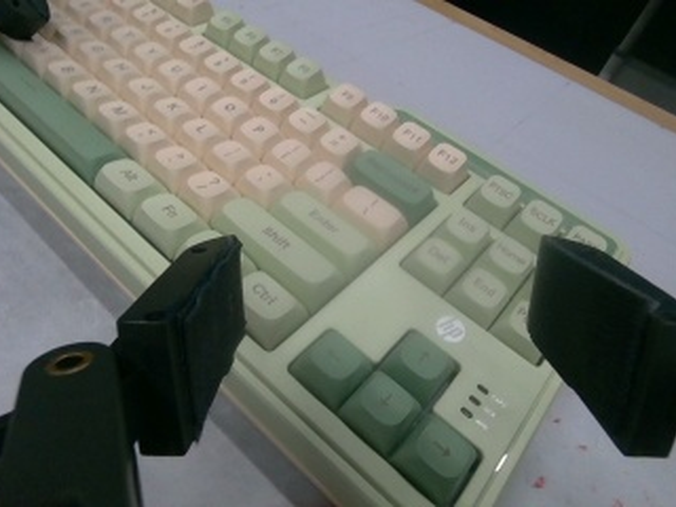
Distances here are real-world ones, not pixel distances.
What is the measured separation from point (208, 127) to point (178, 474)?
13.0cm

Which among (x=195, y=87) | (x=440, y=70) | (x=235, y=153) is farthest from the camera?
(x=440, y=70)

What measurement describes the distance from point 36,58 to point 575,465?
27.0 cm

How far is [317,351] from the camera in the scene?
0.440 ft

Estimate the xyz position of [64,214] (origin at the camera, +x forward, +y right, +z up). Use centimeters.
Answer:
(16.8, -9.9, 1.4)

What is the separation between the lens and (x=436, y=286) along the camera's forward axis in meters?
0.161

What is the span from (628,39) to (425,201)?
62.40 inches

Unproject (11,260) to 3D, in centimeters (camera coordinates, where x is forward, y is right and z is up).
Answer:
(16.7, -11.8, -0.3)

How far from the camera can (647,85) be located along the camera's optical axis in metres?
1.383

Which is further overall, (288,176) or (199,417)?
(288,176)

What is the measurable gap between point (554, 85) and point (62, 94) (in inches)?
13.50

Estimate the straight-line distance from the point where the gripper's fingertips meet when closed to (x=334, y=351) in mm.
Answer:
34

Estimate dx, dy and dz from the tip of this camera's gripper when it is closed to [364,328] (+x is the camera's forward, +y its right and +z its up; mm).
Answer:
(36, -3, -18)

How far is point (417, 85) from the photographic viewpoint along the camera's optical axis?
32.0cm

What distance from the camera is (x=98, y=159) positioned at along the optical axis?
17.0cm

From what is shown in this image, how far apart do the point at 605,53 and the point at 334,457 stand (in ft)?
5.561

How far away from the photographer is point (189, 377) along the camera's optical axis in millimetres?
71

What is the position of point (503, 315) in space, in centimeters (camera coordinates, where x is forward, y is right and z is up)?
(15.6, 5.7, -2.1)

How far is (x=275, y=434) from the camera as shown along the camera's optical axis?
0.133 metres

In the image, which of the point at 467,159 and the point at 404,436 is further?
the point at 467,159

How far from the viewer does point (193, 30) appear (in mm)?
250

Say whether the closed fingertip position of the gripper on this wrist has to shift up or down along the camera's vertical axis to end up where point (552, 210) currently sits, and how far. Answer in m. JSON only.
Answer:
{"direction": "up", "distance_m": 0.024}

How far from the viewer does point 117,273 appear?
0.523 ft

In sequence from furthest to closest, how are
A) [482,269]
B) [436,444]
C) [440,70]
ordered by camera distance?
[440,70], [482,269], [436,444]

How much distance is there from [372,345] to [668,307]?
8.8 cm

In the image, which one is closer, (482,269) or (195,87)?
(482,269)

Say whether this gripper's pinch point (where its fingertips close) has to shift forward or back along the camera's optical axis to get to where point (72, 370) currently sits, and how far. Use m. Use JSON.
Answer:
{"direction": "back", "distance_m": 0.047}
